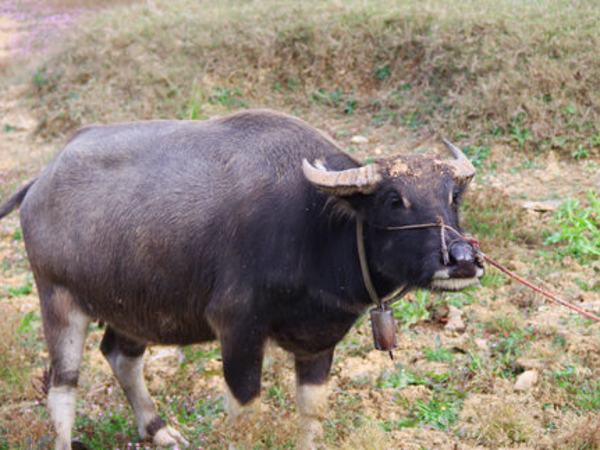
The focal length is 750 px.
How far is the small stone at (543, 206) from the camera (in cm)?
649.2
